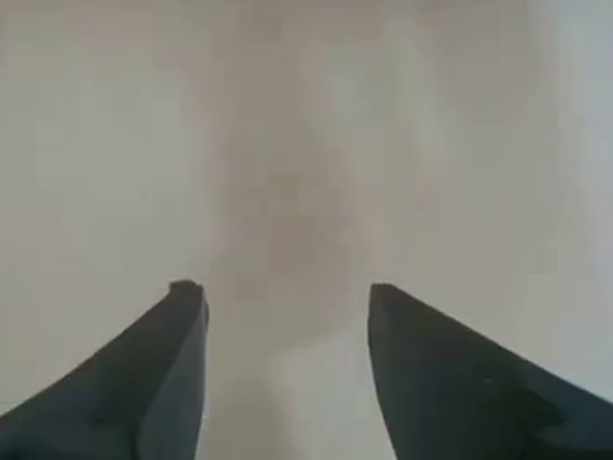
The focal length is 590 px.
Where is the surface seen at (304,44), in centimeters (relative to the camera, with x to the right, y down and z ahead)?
(-0.1, -7.4, 23.5)

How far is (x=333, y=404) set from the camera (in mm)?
252

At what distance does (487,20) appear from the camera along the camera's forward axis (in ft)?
0.791

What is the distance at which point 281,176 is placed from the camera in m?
0.240

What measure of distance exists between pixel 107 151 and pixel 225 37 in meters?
0.066

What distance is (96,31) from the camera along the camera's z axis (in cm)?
22.7

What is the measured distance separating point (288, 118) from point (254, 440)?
0.137 metres

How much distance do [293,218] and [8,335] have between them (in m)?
0.131

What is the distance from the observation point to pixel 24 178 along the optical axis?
0.230 metres

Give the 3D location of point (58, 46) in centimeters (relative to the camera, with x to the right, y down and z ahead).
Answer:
(-10.0, -7.5, 22.6)

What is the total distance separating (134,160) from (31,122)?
4.5 cm

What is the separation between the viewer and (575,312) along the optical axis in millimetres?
259

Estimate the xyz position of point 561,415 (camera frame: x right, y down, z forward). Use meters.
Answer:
(0.027, 0.020, 0.066)

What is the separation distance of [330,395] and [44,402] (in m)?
0.202

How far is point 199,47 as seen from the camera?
232 millimetres

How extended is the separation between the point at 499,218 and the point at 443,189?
0.086ft

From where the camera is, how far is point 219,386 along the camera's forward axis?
9.71 inches

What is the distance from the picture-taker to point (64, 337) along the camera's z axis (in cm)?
23.8
